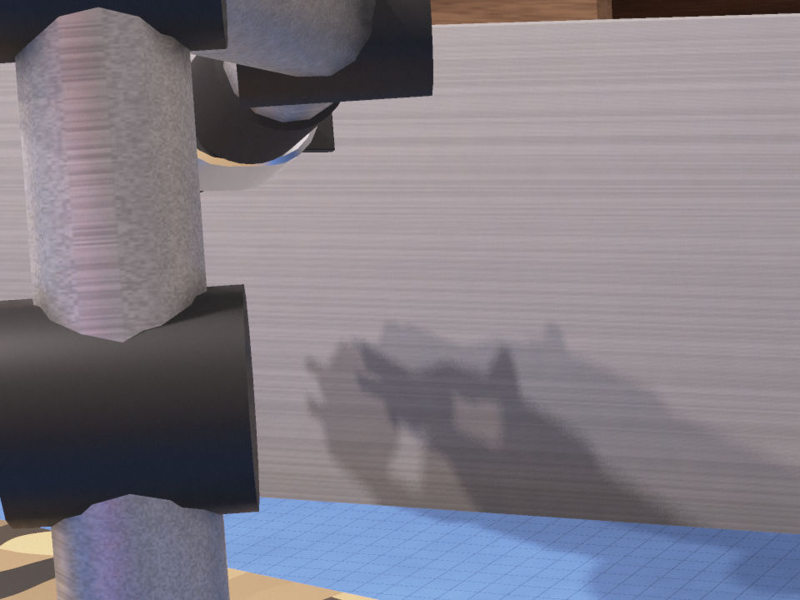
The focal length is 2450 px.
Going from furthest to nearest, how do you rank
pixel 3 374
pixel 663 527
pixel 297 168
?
pixel 297 168, pixel 663 527, pixel 3 374

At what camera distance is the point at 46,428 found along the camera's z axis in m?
0.713

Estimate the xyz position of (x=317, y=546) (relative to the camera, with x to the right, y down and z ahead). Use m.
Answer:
(-0.040, 0.120, 1.193)

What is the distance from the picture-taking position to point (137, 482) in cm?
72.2

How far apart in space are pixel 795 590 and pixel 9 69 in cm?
56.7

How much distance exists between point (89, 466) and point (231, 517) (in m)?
0.543

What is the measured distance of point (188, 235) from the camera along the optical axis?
0.733 metres

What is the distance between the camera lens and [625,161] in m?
1.227

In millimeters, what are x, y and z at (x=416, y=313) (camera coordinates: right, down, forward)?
(9, 7, 1297)

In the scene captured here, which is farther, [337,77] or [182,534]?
[337,77]

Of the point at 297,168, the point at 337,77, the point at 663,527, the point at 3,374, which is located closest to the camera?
the point at 3,374

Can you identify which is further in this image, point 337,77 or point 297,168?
point 297,168

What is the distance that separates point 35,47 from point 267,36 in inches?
5.19

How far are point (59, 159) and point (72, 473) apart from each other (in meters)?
0.093

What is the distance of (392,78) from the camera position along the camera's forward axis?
94.3 centimetres

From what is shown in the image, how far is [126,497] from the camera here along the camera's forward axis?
28.58 inches

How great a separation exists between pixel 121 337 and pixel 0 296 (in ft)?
2.344

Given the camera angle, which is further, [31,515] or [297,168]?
[297,168]

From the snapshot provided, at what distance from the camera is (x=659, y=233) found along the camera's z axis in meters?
1.226

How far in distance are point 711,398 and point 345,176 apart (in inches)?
9.06

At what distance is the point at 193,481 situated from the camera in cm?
72.3

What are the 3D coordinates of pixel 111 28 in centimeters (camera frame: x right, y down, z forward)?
(-8.5, -7.9, 71.6)

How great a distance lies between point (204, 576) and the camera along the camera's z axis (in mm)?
740
